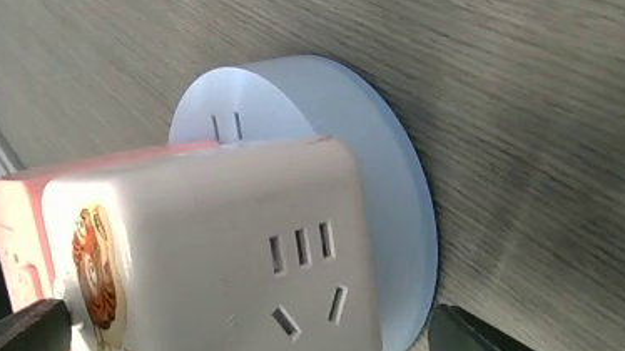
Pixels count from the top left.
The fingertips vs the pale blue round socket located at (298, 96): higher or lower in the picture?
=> The fingertips are lower in the picture.
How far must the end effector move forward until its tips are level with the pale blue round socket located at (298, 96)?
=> About 5.1 cm along the axis.
